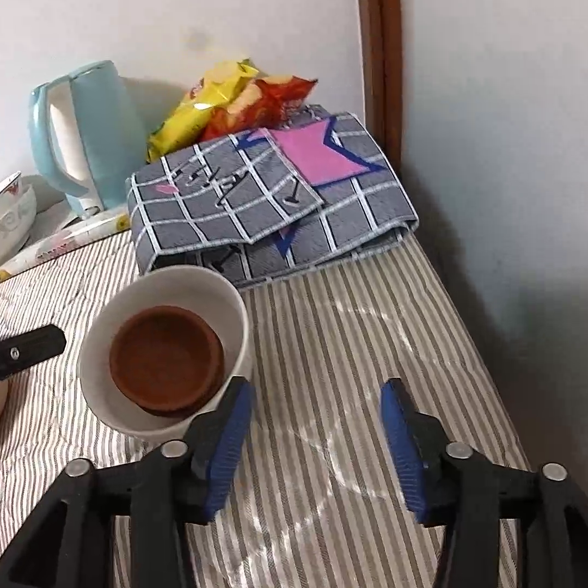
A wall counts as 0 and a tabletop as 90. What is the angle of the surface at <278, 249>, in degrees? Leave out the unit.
66
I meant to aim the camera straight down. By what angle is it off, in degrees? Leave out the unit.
40
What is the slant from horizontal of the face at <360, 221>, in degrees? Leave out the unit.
32
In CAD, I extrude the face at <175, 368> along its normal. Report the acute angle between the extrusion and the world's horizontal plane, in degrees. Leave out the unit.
76
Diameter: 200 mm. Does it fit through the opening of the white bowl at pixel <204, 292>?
no
